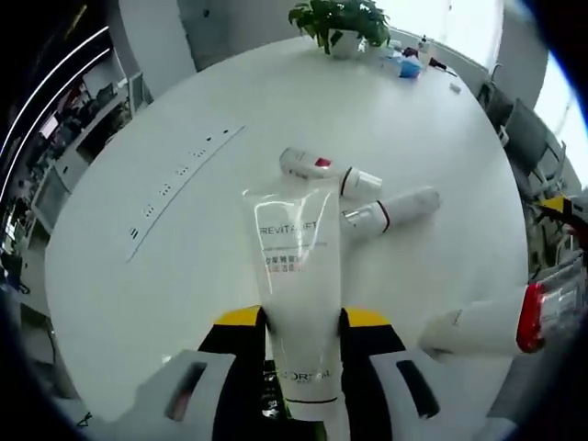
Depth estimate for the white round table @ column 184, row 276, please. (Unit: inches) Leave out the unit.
7.3
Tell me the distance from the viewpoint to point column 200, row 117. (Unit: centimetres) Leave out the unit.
34.8
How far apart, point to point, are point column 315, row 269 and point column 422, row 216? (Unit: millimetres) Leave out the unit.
181
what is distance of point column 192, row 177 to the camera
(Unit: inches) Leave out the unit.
10.0
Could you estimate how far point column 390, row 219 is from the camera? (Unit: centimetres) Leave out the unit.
17.2
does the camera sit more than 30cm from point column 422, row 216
No
